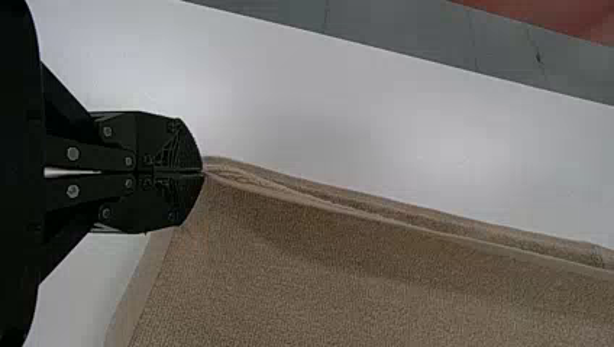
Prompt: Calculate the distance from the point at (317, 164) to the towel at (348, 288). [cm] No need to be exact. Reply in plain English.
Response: The point at (317, 164) and the towel at (348, 288) are 11cm apart.

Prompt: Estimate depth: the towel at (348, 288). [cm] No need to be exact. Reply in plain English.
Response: In camera coordinates, the towel at (348, 288) has a depth of 25cm.

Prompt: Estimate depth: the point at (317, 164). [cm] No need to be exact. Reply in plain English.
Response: From the viewpoint of this photo, the point at (317, 164) is 29cm away.

